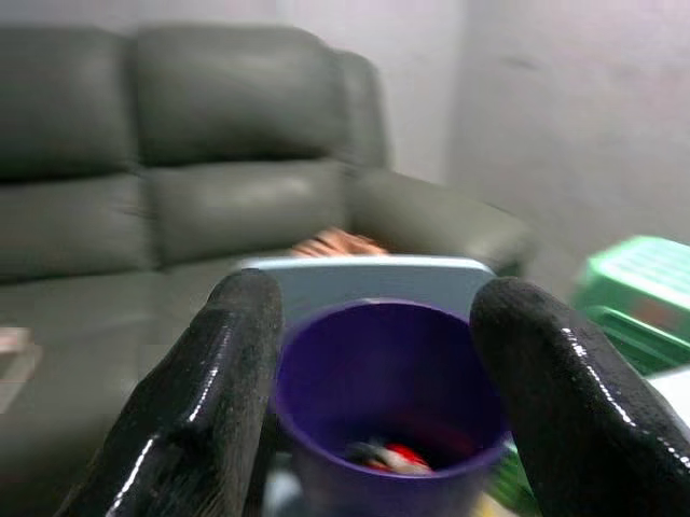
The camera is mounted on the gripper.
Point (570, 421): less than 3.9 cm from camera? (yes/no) No.
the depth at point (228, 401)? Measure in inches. 2.5 in.
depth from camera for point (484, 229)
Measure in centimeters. 96.3 cm.
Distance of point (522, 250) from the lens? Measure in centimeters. 96.8 cm.
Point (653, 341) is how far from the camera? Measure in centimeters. 78.0 cm.
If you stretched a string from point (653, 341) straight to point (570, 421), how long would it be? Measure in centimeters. 88.3 cm.
